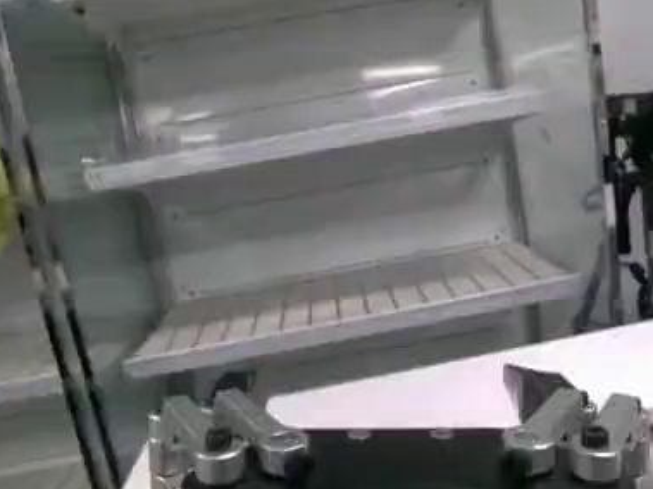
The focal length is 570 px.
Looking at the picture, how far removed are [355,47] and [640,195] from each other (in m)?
0.765

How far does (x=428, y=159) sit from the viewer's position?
1.432 m

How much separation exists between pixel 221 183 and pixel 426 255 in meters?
0.551

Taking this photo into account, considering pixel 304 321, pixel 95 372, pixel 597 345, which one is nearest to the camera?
pixel 597 345

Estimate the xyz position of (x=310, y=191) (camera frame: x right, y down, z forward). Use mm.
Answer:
(-37, -132, 1438)

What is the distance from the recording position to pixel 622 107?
124.0 centimetres

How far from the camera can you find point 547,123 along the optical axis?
45.41 inches

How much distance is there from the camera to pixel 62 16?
3.694ft

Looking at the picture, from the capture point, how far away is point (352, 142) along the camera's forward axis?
1.064 m

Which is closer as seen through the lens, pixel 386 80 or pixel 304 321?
pixel 304 321

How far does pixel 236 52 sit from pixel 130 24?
0.246 meters

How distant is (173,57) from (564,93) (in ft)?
2.967

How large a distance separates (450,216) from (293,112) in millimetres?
478

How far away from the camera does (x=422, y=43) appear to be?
140.5cm

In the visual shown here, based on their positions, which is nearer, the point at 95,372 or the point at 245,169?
the point at 95,372

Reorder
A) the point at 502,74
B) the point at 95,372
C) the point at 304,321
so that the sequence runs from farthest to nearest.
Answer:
the point at 502,74
the point at 304,321
the point at 95,372

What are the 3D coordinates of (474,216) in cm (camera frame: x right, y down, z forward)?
(38.6, -7.4, 145.9)

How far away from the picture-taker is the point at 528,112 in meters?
1.062

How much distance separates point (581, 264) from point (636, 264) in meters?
0.373

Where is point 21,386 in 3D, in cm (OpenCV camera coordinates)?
(-57.6, 26.9, 110.5)

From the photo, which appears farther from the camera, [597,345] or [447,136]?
[447,136]

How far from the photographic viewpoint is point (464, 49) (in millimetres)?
1410

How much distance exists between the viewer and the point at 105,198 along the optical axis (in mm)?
1222
